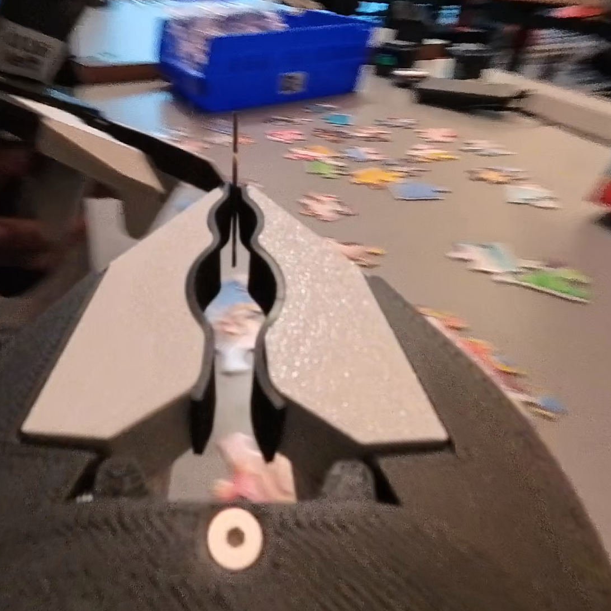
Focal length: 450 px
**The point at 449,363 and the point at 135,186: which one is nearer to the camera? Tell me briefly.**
The point at 449,363, by the look of it.

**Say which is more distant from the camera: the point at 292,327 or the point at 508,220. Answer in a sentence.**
The point at 508,220 sits farther back.

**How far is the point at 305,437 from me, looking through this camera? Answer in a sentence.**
It's roughly 7.5 cm from the lens.

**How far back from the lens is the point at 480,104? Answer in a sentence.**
I'd estimate 62.1 cm.

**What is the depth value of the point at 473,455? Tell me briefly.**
Somewhere near 7.1 cm.

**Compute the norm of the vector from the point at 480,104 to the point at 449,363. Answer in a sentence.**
That's roughly 64.9 cm.

